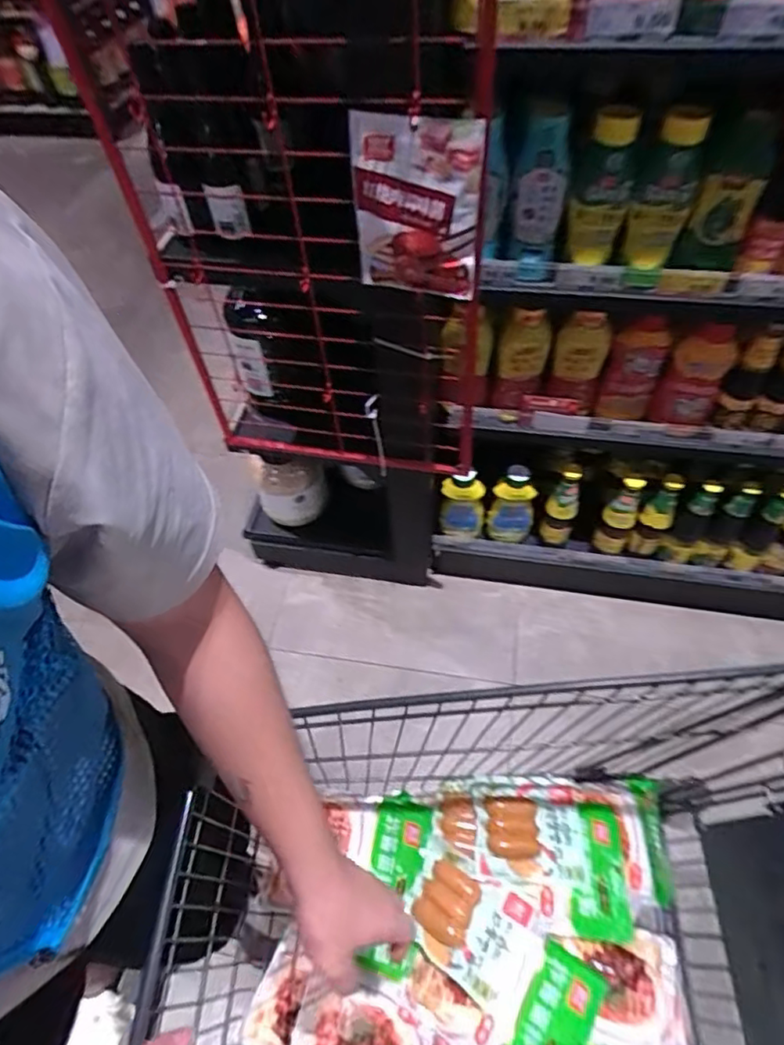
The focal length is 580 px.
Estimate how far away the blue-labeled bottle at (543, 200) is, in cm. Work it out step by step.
Edge pixels: (554, 101), (523, 275)
Real size ≈ 24.6 cm
Size in pixels = √((554 - 523)² + (275 - 101)²) = 177 px
Distance from the camera = focal length · real size / size in pixels = 580 · 24.6 / 177 = 80.6 cm
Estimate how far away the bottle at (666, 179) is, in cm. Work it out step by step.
Edge pixels: (693, 105), (642, 271)
Real size ≈ 23.2 cm
Size in pixels = √((693 - 642)² + (271 - 105)²) = 174 px
Distance from the camera = focal length · real size / size in pixels = 580 · 23.2 / 174 = 77.3 cm
